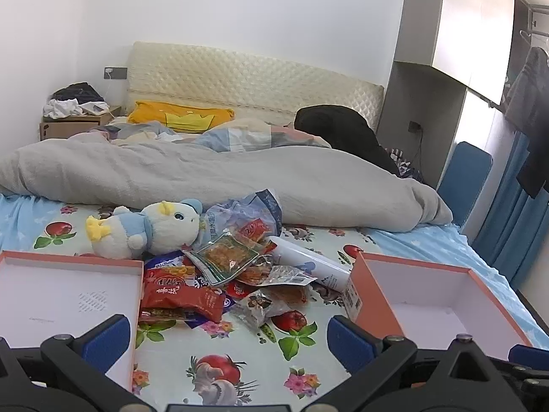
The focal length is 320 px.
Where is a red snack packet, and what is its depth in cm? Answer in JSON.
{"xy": [167, 289], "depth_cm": 55.8}
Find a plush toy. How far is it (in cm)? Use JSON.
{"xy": [165, 226], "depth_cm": 62.4}
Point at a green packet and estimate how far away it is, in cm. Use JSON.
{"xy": [224, 258], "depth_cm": 65.3}
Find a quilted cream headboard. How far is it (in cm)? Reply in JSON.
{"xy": [266, 88], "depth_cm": 195.1}
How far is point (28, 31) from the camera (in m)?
1.163
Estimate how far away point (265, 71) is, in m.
1.893
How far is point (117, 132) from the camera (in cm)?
135.7
